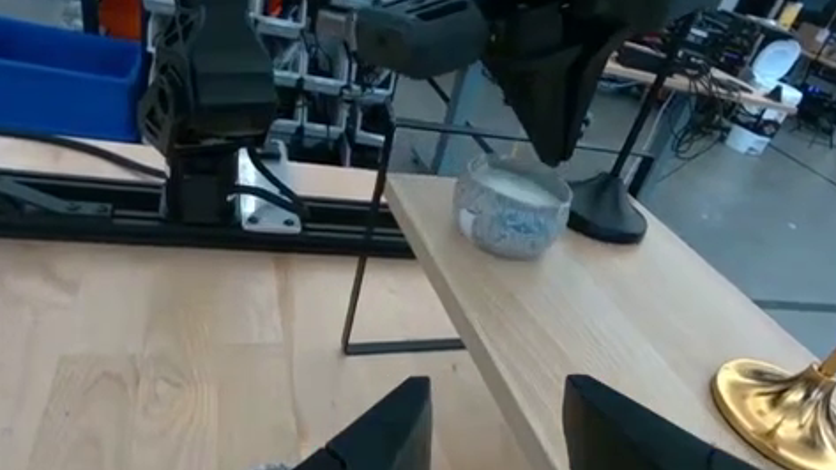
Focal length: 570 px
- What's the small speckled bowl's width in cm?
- Just about 5.8 cm.
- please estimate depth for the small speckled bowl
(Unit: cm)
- Roughly 28.5 cm.
